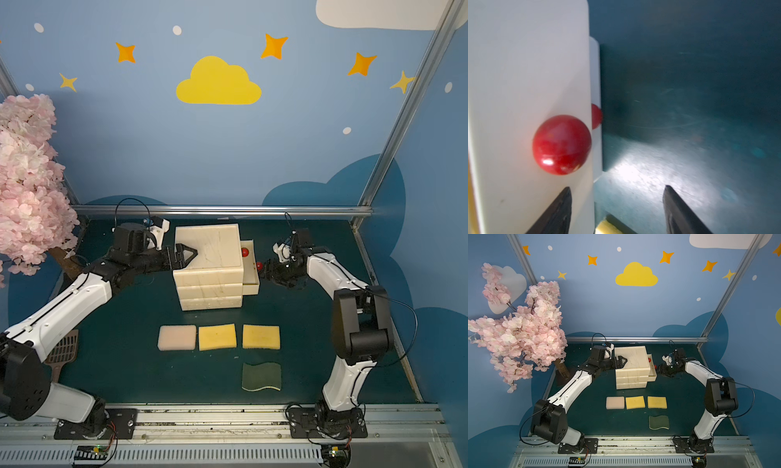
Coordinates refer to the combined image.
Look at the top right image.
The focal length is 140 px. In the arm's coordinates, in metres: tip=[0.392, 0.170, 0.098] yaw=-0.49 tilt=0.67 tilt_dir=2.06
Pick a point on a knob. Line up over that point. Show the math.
Knob: pixel (562, 144)
Going straight down, the gripper lands at: (654, 156)
Gap right in the image ≈ -0.030 m
Gap up in the image ≈ 0.034 m
Image right, in the arm's axes = (cos(yaw), sin(yaw)) = (cos(-0.49), sin(-0.49)) = (0.882, -0.471)
Image up, in the arm's axes = (-sin(yaw), cos(yaw)) = (0.471, 0.882)
Move = gap right · image right + gap up · image up = -0.030 · (0.882, -0.471) + 0.034 · (0.471, 0.882) = (-0.010, 0.044) m
New position = tip + move = (0.392, 0.170) + (-0.010, 0.044) = (0.382, 0.214) m
Distance to move = √((-0.010)² + 0.044²) = 0.045 m
Lined up to begin with (within 0.02 m)? 0.045 ≥ 0.02, so no
